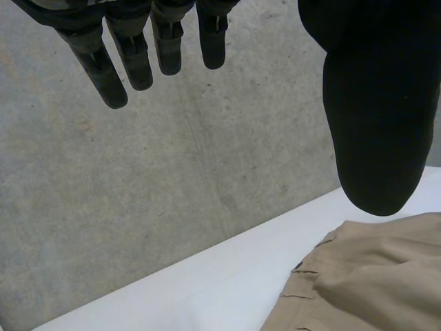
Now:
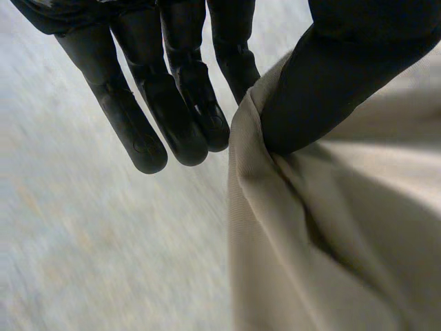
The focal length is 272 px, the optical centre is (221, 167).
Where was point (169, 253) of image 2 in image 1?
[139, 162]
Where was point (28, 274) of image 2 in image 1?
out of view
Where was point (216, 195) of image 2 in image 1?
[200, 123]
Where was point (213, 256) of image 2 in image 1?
[179, 179]
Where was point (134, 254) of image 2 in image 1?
[104, 151]
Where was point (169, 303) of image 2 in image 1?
[126, 207]
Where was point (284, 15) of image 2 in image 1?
out of view
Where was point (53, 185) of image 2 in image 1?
[36, 52]
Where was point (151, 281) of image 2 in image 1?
[114, 182]
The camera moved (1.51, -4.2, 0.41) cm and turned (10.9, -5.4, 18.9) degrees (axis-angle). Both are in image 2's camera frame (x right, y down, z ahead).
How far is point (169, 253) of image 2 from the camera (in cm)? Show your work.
In image 1: (139, 162)
Lens distortion: small
Corrected for the turn = (139, 162) rotated by (-10.9, 5.4, -18.9) degrees = (176, 236)
Parallax in y = 236 - 253 = -17 px
Pixels from centre = 236 - 167 = 69 px
Depth = (focal length × move down - pixels from centre × move ahead) / parallax = (272 × (-4.2) - 69 × 0.41) / (-17) = (-1142.4 - 28.29) / (-17) = -1170.69 / (-17) = 68.9 cm
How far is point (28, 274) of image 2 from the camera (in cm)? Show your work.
In image 1: out of view, so can't triangulate
Estimated depth ≈ 60.3 cm
